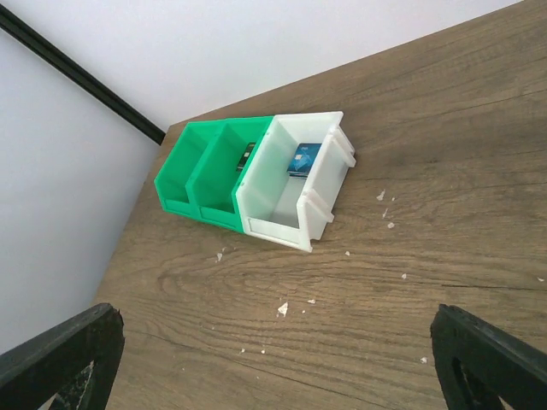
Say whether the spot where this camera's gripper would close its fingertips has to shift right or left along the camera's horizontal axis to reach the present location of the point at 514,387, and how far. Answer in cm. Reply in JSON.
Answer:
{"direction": "right", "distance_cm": 4.5}

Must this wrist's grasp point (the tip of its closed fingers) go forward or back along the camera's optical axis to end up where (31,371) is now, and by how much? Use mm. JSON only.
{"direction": "back", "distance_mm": 33}

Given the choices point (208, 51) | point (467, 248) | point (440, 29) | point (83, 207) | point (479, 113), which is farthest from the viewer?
point (83, 207)

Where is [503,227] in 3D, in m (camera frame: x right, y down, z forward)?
(0.235, 0.023, 0.334)

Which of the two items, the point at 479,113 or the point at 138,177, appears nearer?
the point at 479,113

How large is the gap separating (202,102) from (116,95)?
0.776ft

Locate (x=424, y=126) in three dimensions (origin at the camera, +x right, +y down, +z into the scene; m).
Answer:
(0.205, -0.105, 0.446)

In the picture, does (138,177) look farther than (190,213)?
Yes

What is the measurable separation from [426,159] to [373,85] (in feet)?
0.601

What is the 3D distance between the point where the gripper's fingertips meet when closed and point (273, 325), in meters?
0.359

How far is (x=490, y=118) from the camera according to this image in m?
0.398

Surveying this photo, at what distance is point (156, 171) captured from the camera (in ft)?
2.740

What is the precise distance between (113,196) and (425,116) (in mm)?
734

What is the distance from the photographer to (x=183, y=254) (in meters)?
0.612

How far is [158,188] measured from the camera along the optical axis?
0.643 meters

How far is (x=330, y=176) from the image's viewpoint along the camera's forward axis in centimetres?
44.3

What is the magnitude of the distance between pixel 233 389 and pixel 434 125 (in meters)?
0.431

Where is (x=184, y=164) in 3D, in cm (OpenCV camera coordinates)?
(-17.6, -8.2, 67.2)

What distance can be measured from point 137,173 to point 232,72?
0.399 m

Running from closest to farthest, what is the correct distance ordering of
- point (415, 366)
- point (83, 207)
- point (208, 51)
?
point (415, 366) → point (208, 51) → point (83, 207)

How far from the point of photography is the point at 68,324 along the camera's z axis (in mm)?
77

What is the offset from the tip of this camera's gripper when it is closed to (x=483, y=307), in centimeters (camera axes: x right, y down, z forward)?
(19.9, 6.3, 21.7)

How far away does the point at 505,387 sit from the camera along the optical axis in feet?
0.218

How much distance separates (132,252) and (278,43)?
0.519m

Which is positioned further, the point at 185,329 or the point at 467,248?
the point at 185,329

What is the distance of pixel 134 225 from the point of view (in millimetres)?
768

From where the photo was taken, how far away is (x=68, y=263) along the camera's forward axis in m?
0.749
